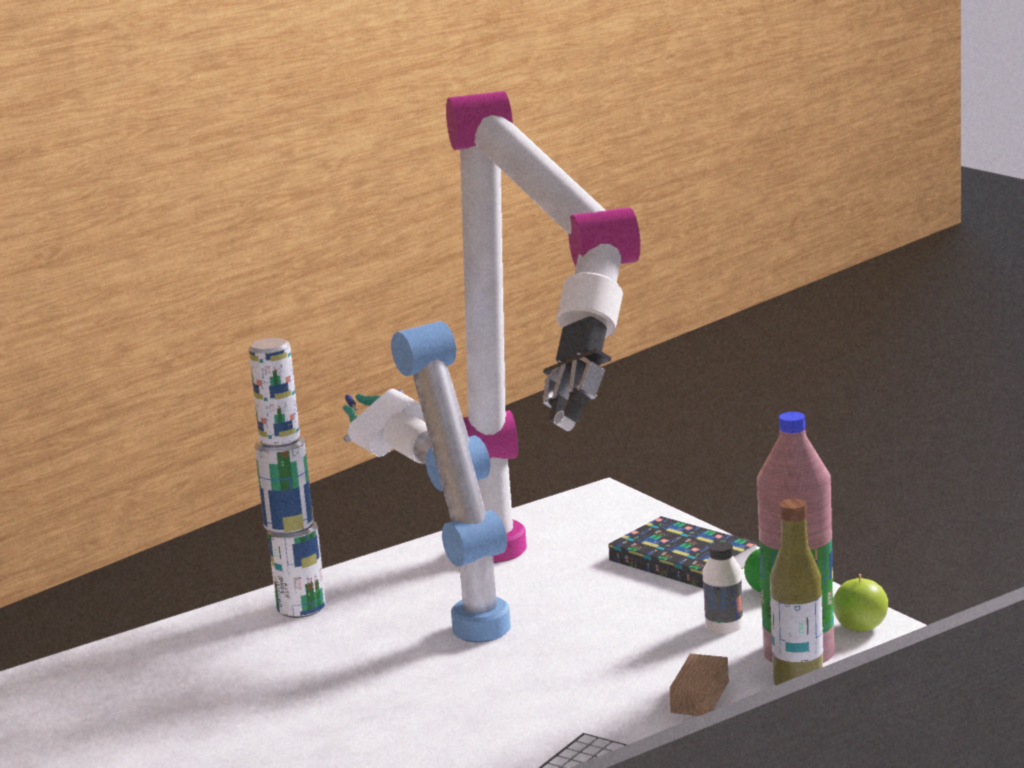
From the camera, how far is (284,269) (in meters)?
5.523

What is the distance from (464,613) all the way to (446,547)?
0.089 m

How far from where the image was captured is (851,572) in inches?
194.50

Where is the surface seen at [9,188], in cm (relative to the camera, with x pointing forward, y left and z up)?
(489.4, 116.9, 45.5)

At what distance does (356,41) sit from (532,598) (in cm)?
302.1

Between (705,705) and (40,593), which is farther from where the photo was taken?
(40,593)

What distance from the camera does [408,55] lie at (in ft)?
18.671

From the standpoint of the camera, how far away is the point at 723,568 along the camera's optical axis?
8.684ft

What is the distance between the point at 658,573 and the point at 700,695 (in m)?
0.407

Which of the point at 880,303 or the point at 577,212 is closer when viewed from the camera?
the point at 577,212

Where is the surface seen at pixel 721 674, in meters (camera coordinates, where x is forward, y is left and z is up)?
(2.507, -0.250, -0.346)

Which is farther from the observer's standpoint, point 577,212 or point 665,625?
point 665,625

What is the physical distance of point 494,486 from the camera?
2.908 metres

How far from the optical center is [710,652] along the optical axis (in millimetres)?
2623

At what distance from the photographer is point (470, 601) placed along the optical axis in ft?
8.837

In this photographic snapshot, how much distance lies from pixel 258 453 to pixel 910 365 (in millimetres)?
3874

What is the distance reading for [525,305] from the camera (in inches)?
243.95
